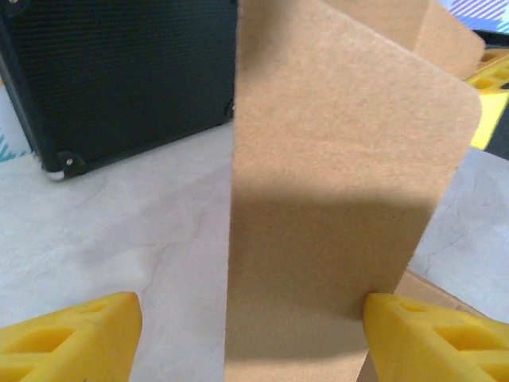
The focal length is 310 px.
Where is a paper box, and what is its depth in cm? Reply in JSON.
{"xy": [354, 129], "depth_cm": 6.1}
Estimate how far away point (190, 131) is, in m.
0.468
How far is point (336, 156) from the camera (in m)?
0.064
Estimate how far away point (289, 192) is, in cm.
6.7
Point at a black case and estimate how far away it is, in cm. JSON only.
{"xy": [110, 79], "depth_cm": 34.3}
